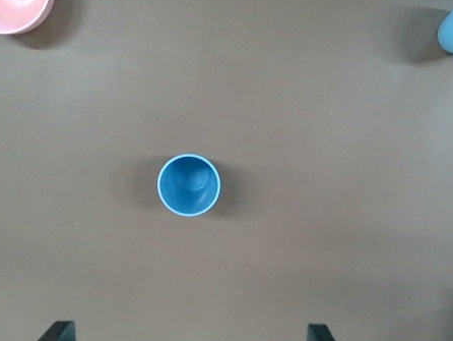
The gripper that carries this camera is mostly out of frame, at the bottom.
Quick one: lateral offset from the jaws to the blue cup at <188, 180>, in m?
left by 0.034 m

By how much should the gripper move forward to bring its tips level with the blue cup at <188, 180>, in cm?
about 44.2 cm

